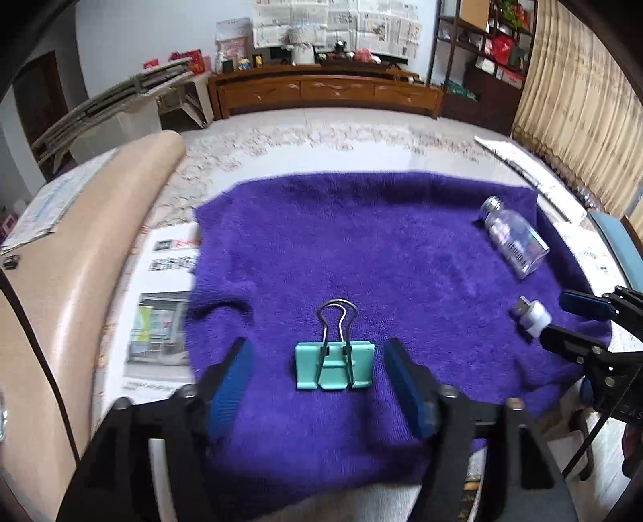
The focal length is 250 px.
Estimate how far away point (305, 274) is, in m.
0.174
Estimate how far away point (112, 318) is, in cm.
15.5
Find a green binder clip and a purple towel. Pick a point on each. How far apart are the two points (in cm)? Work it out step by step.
Green binder clip: at (336, 365), depth ≈ 12.5 cm
Purple towel: at (400, 245), depth ≈ 19.1 cm
Gap in the image plane ≈ 9.2 cm
Depth gap = 19.1 − 12.5 = 6.6 cm
Distance = √(gap in the image plane² + depth gap²) = √(9.2² + 6.6²) = 11.3 cm
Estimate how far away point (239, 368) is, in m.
0.095
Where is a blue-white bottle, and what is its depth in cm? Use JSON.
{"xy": [521, 245], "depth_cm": 16.9}
